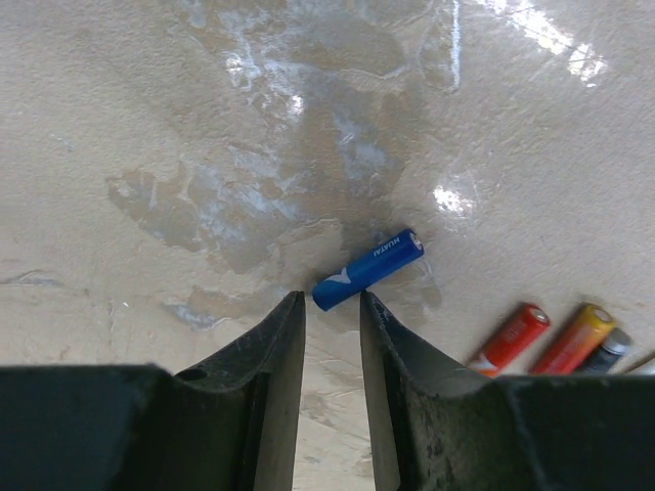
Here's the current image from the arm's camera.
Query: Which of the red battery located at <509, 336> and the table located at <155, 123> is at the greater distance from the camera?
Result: red battery
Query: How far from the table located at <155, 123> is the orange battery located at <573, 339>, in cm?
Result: 16.4
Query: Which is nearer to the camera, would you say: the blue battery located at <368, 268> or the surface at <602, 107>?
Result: surface at <602, 107>
